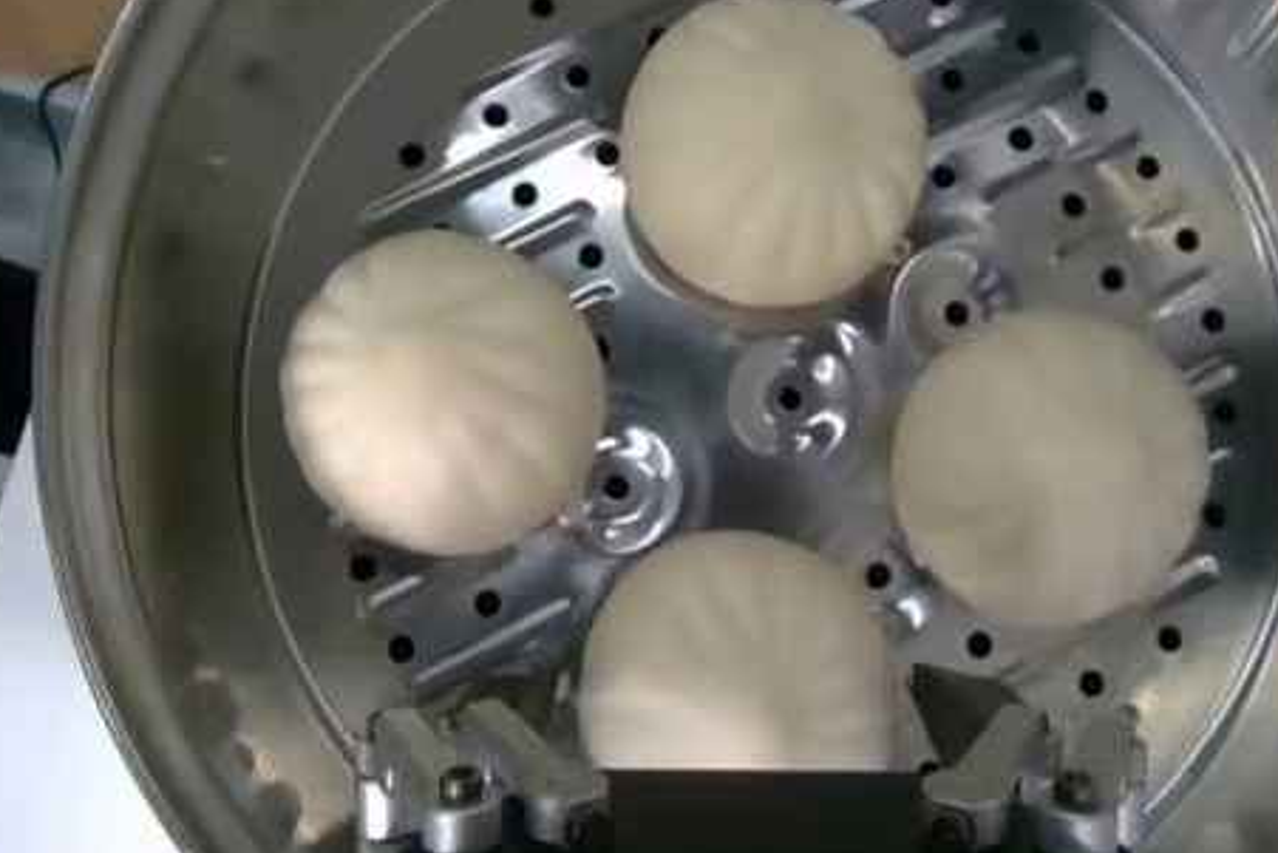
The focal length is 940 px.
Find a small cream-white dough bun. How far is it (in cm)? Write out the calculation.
Pixel: (440, 372)
Endpoints: (287, 349), (595, 437)
Size in the image = √((595 - 287)² + (437 - 349)²) = 320 px
True size ≈ 7.0 cm
Depth = focal length · true size / size in the image = 940 · 7.0 / 320 = 20.6 cm
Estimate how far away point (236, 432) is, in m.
0.231
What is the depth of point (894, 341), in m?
0.249
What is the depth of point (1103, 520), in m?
0.209
